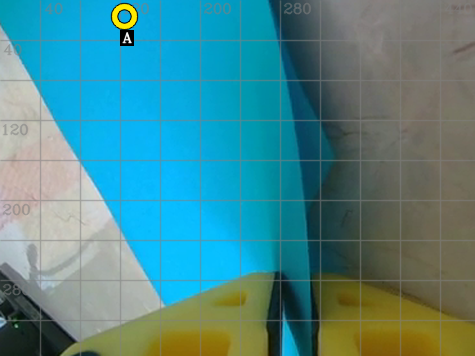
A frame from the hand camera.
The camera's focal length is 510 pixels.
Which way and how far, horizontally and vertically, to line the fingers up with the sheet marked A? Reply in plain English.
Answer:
In the wrist camera view, aligning the jaws with the sheet marked A takes a move of 0.031 m to the left and 0.046 m up.
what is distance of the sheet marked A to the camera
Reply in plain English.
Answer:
Relative to the camera, the sheet marked A sits at a depth of 0.094 m.
